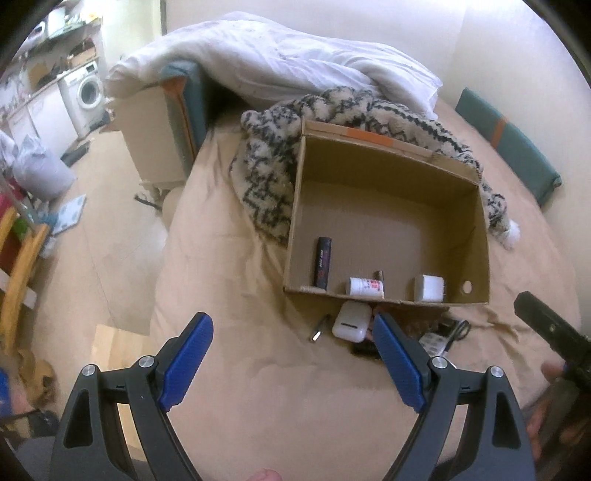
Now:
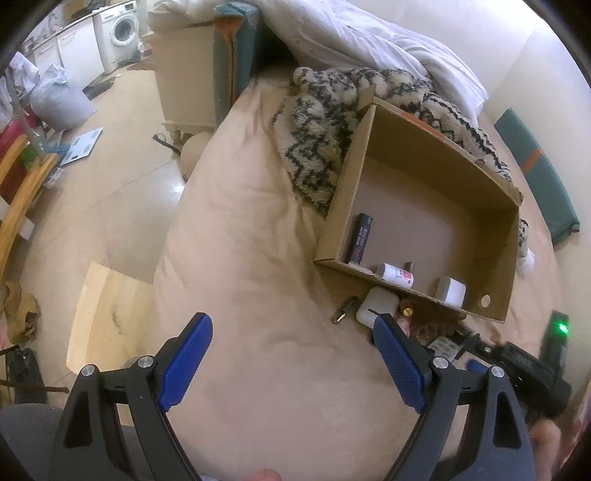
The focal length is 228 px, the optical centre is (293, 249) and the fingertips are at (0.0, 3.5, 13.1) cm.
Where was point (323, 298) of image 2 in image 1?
[297, 321]
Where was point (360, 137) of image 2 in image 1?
[299, 169]
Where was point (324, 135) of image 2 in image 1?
[272, 174]
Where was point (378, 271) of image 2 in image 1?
[346, 287]
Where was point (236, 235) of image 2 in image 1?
[211, 281]
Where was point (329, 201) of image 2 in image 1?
[288, 233]
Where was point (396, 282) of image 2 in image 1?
[365, 293]
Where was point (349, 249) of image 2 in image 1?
[314, 272]
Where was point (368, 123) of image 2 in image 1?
[300, 156]
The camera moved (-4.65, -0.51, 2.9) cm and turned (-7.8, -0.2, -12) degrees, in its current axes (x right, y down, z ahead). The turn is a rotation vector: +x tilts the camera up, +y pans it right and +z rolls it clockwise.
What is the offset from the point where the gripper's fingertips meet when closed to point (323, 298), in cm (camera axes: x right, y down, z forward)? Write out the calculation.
In image 1: (297, 321)
Lens distortion: small
Corrected for the turn = (297, 321) rotated by (7.8, 0.2, 12) degrees = (286, 288)
Parallax in x = 286 − 323 = -37 px
Pixels from centre = 286 − 293 = -7 px
Depth = (focal length × move right − pixels from centre × move ahead) ÷ parallax = (228 × (-4.65) − (-7) × 2.9) ÷ (-37) = (-1060.2 − (-20.3)) ÷ (-37) = -1039.9 ÷ (-37) = 28.1 cm
Right of the camera ≈ 3.8 cm
Down from the camera ≈ 6.2 cm
From the fingertips = (right, down, depth) − fingertips = (3.8, 6.2, 28.1) − (0.0, 3.5, 13.1) = (3.8, 2.7, 15.0) cm
Would the fingertips close on that exact spot? no
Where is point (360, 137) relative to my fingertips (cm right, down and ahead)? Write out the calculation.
In image 1: (299, 169)
Lens distortion: too large to triangulate
Estimated depth ≈ 23.7 cm
Right of the camera ≈ 7.9 cm
Down from the camera ≈ -13.1 cm
From the fingertips = (right, down, depth) − fingertips = (7.9, -13.1, 23.7) − (0.0, 3.5, 13.1) = (7.9, -16.6, 10.6) cm
Would the fingertips close on that exact spot? no
